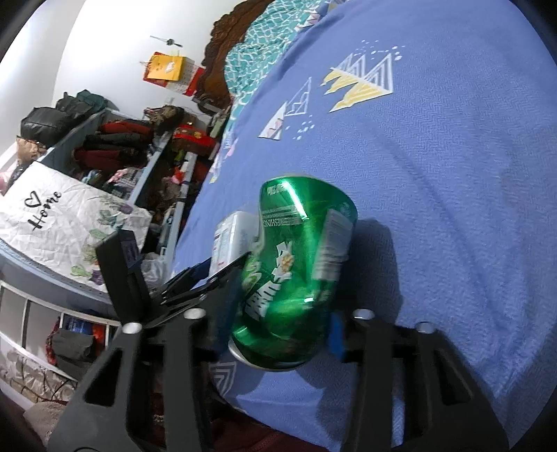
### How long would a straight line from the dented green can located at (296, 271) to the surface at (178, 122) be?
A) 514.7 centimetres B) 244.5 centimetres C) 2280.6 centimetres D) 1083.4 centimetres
B)

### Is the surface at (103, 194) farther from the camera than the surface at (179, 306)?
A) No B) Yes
B)

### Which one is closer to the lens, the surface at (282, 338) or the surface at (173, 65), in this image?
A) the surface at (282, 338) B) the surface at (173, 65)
A)

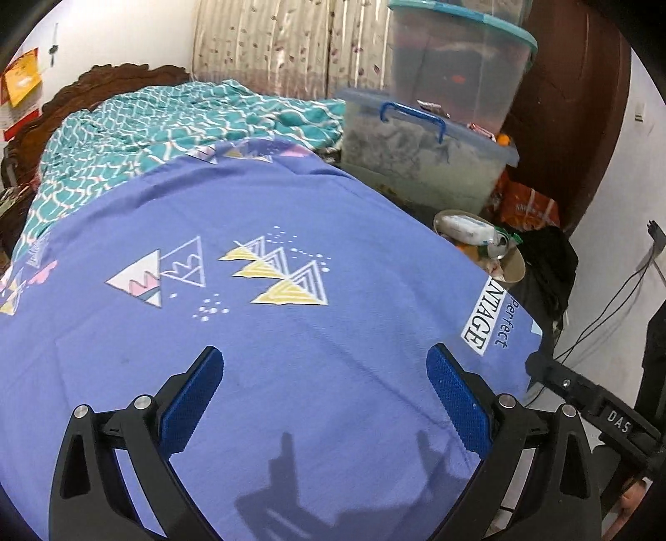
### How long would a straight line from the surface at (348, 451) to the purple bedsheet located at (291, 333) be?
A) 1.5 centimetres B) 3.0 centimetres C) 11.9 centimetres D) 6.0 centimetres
C)

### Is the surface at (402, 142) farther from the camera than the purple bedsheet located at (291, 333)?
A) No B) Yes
B)

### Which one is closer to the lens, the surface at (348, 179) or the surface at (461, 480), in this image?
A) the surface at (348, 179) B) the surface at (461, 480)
B)

